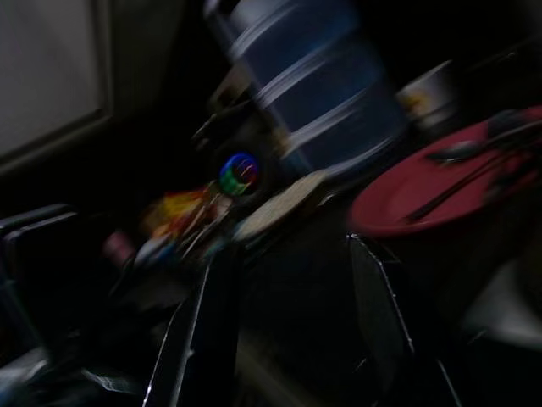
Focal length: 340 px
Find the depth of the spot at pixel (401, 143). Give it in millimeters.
About 581mm.
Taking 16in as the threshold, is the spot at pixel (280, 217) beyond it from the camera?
Yes.
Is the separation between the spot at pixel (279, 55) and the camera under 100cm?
Yes.
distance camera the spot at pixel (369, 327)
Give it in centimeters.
About 8.5cm.
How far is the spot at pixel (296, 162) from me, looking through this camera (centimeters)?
About 68.8cm.
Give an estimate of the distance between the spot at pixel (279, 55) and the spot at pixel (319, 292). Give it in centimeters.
About 44.8cm.
